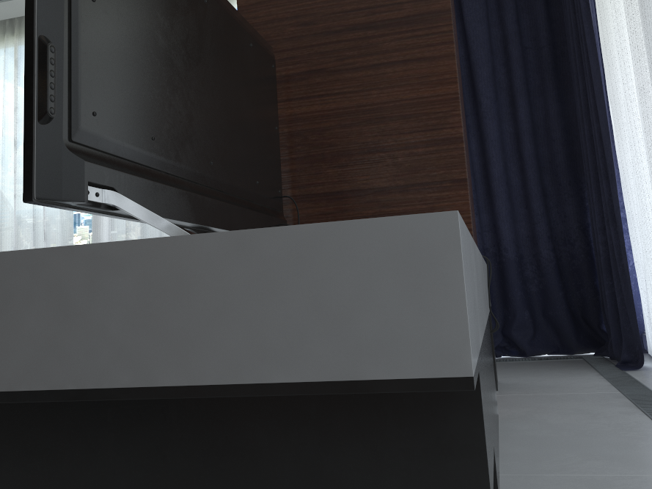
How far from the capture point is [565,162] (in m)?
3.64

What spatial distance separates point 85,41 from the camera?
1.11 m

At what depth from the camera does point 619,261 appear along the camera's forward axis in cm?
303

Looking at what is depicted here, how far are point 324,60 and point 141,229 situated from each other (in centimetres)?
239

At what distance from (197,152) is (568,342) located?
2728 millimetres

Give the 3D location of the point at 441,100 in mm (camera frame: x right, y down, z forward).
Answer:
(395, -492, 2184)

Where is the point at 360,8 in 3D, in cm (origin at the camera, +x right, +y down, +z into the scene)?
(12, -85, 228)

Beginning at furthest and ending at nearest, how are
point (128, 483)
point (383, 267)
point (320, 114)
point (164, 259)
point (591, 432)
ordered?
point (320, 114) > point (591, 432) > point (128, 483) > point (164, 259) > point (383, 267)

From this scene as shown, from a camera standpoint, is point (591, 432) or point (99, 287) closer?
point (99, 287)

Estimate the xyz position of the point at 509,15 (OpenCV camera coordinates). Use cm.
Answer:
(109, -136, 374)

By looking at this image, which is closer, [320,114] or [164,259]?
[164,259]

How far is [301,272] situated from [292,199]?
1315 millimetres

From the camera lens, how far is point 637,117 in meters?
2.71

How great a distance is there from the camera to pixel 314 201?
2.28m

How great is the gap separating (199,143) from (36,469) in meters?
0.78

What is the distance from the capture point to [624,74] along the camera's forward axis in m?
2.74

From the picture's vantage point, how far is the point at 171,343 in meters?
0.83

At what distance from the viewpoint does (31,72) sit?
1027 mm

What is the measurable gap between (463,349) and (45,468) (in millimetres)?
720

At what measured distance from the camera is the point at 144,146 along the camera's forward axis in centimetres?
129

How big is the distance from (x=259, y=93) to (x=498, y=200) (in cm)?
209

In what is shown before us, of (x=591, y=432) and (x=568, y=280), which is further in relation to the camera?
(x=568, y=280)

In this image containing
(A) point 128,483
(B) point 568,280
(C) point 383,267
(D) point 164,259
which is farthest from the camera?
(B) point 568,280
